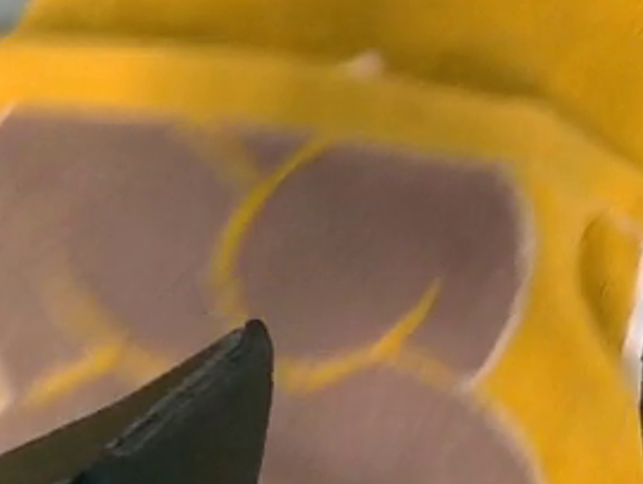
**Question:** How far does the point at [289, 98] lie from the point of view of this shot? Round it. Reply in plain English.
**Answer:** The point at [289, 98] is at a depth of 8 inches.

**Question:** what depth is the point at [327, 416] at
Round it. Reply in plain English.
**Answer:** By my estimate, the point at [327, 416] is 9 inches from the camera.

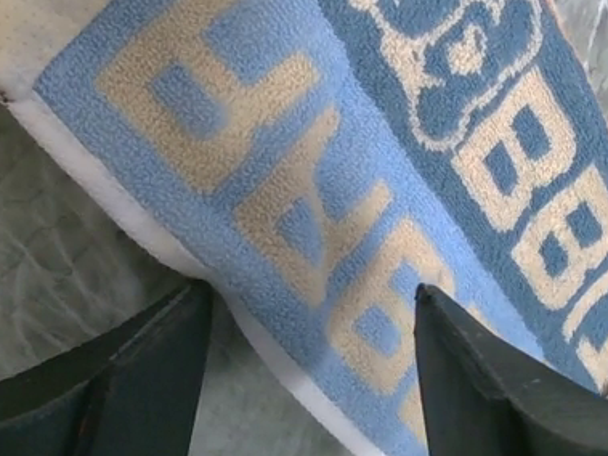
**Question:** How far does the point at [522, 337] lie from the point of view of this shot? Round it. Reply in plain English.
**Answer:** The point at [522, 337] is at a depth of 8 inches.

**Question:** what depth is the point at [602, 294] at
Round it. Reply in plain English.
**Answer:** By my estimate, the point at [602, 294] is 8 inches from the camera.

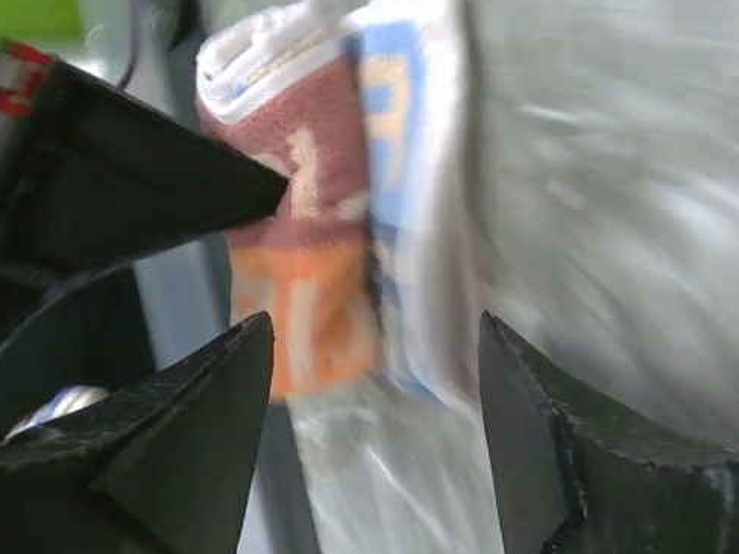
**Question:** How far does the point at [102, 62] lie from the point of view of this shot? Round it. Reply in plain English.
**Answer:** The point at [102, 62] is at a depth of 33 inches.

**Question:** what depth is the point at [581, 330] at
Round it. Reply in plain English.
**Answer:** By my estimate, the point at [581, 330] is 6 inches from the camera.

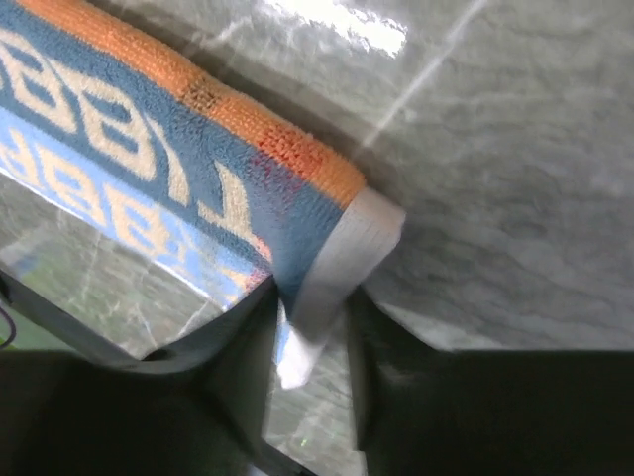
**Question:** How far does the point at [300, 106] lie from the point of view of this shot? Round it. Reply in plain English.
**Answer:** The point at [300, 106] is at a depth of 4 inches.

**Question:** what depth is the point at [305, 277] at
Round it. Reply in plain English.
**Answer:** By my estimate, the point at [305, 277] is 5 inches from the camera.

